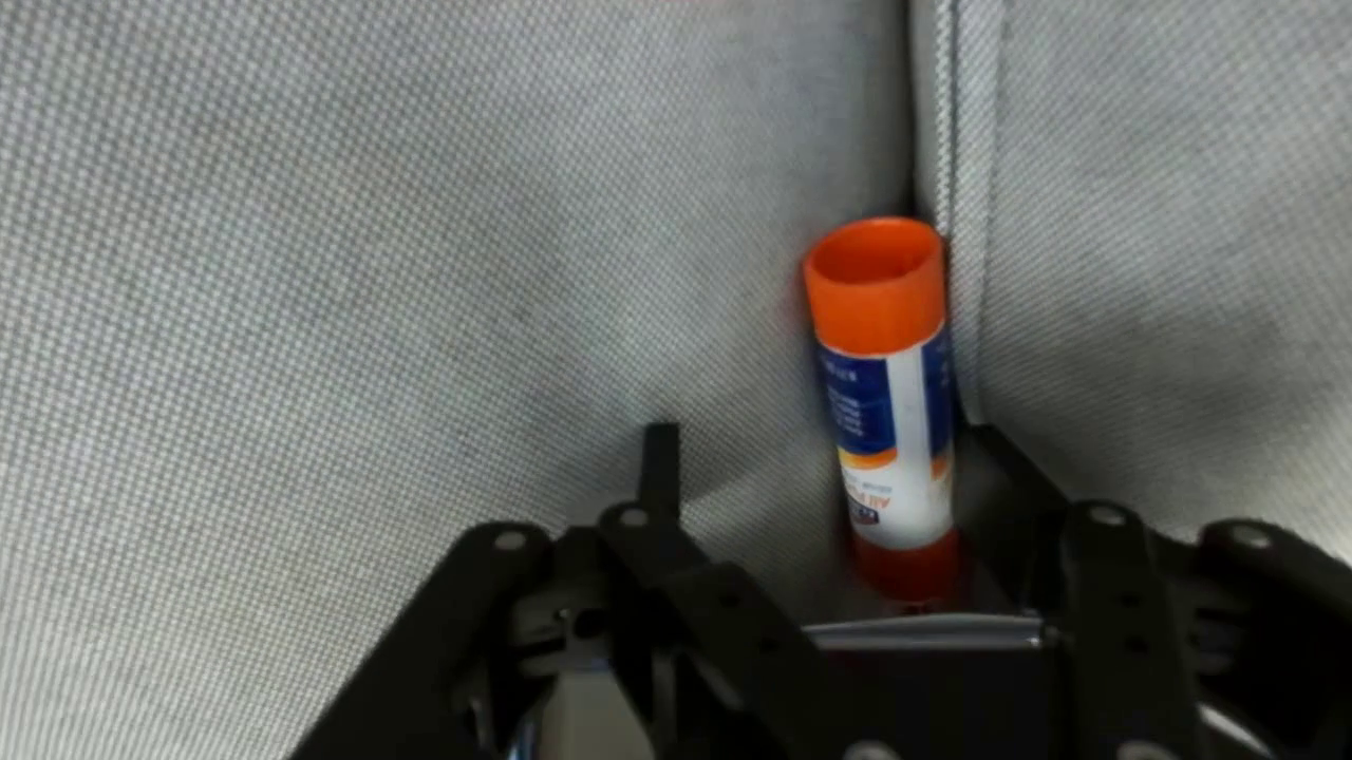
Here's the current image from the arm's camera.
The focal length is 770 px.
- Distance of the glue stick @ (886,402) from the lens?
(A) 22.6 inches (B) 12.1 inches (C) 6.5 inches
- (C) 6.5 inches
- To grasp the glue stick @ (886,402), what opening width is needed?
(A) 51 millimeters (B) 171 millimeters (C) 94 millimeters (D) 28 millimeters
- (D) 28 millimeters
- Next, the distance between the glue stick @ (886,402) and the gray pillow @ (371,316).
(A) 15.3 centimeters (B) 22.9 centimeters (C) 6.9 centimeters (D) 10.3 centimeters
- (D) 10.3 centimeters
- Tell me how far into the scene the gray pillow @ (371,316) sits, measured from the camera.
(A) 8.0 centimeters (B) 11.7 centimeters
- (B) 11.7 centimeters
